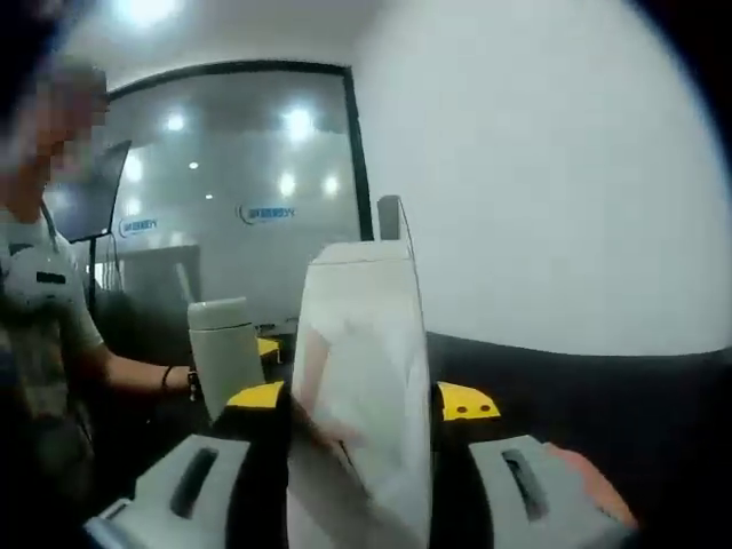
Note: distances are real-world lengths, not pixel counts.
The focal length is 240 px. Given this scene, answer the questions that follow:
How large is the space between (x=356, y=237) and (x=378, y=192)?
228mm

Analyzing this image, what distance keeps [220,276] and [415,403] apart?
3.266ft

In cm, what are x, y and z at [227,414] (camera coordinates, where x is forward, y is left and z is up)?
(7.1, 5.4, -5.5)

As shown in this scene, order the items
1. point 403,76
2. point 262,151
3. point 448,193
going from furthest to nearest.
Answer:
point 262,151 > point 403,76 > point 448,193

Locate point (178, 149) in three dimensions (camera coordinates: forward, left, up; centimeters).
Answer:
(78.8, 90.3, 60.6)

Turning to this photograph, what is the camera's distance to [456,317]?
637mm

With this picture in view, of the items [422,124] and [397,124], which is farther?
[397,124]

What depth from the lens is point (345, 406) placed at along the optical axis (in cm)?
8.8

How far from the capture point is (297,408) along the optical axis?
9.0 cm

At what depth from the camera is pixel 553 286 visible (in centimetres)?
36.8

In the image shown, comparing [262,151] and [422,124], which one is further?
[262,151]

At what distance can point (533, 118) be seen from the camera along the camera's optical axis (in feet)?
1.11

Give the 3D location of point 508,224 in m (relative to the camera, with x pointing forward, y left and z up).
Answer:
(0.457, -0.316, 0.109)

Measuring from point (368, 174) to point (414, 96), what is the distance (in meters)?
0.46

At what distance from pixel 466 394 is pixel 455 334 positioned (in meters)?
0.61

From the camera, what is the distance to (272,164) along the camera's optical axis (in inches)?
38.28

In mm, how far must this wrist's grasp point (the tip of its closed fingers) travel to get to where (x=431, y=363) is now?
378

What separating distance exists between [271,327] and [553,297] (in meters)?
0.96

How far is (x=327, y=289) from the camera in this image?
0.425ft

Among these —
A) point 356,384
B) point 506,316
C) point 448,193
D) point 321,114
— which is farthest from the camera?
point 321,114

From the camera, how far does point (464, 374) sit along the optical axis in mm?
368

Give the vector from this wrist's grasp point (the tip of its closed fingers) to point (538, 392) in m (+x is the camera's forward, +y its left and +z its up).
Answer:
(0.107, -0.223, -0.106)

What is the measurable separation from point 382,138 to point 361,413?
105.0 cm

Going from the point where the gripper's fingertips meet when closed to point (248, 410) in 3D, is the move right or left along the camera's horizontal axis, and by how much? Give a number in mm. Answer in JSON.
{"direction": "left", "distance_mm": 58}

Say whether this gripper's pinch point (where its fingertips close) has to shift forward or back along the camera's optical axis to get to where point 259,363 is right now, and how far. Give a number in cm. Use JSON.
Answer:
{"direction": "forward", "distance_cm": 5.5}

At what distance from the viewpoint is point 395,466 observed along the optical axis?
71 mm

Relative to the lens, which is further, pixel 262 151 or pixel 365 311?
pixel 262 151
